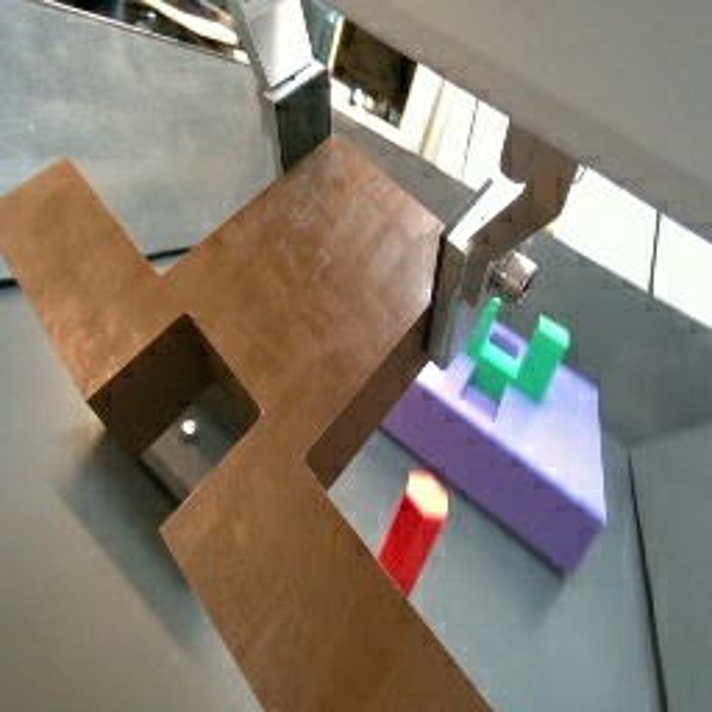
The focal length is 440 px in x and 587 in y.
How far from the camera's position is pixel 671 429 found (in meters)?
0.554

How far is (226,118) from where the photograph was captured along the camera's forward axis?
2.015ft

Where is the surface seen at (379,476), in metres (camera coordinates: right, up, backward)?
(0.027, -0.077, -0.367)

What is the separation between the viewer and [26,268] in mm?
132

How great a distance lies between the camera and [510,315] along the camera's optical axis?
634 mm

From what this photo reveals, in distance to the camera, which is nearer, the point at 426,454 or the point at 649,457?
the point at 426,454

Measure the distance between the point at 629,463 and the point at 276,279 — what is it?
1.921 ft

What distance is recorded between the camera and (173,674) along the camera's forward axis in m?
0.211

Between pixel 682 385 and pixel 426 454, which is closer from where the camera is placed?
pixel 426 454

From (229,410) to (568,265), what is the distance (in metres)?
0.495

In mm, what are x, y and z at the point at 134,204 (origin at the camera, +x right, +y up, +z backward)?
(-230, 122, -465)

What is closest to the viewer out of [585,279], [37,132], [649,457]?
[37,132]

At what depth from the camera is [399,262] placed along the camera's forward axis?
131 mm

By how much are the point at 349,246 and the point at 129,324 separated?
0.218 feet

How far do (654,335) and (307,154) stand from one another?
0.579 meters

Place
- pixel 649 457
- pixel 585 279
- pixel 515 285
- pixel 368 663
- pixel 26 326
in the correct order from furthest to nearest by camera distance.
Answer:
pixel 585 279, pixel 649 457, pixel 26 326, pixel 515 285, pixel 368 663

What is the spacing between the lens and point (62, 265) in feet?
0.437

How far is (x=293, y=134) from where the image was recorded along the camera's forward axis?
14.6 centimetres

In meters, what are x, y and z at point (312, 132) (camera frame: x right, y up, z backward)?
(-0.012, 0.059, -0.151)

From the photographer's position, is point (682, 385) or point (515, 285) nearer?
point (515, 285)

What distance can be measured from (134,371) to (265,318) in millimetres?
38

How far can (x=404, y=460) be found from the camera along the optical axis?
39.3 centimetres

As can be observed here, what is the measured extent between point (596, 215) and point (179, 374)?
0.750 m
